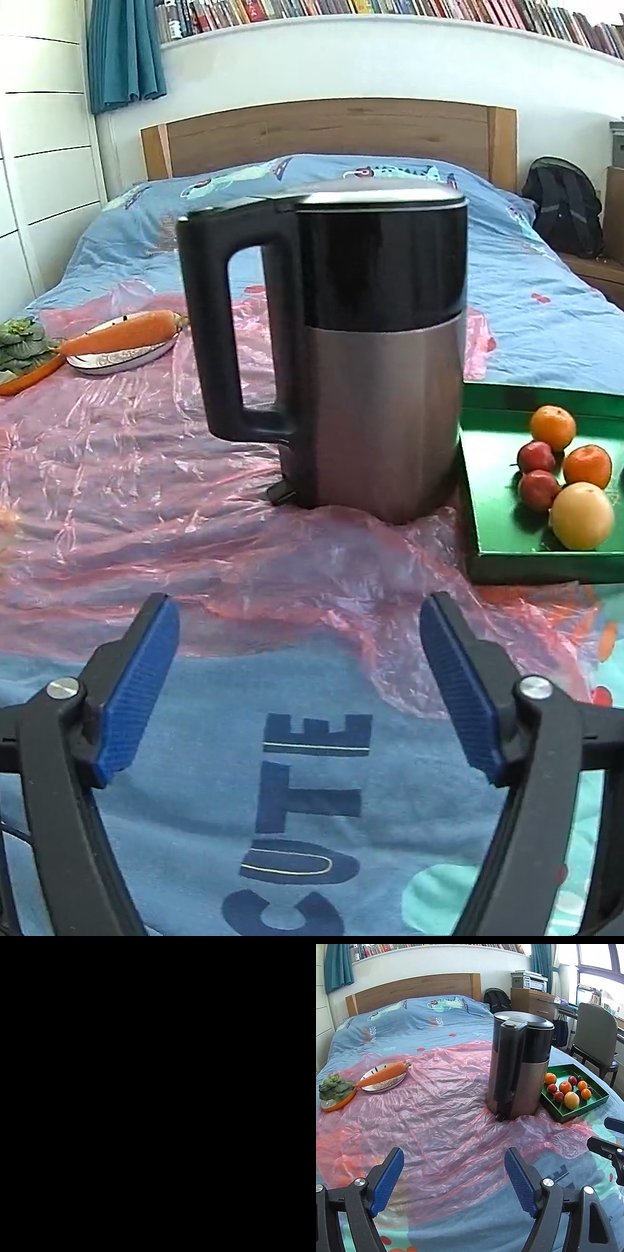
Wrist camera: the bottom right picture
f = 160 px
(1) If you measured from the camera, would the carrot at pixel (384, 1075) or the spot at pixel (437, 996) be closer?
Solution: The closer one is the carrot at pixel (384, 1075).
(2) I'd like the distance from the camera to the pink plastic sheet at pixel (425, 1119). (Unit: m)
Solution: Close to 0.366 metres.
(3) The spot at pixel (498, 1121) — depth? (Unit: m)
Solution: Roughly 0.363 metres.
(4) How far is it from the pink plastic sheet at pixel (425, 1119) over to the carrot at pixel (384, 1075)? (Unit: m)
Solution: Roughly 0.258 metres.
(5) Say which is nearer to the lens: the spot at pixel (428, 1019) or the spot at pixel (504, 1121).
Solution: The spot at pixel (504, 1121) is closer.
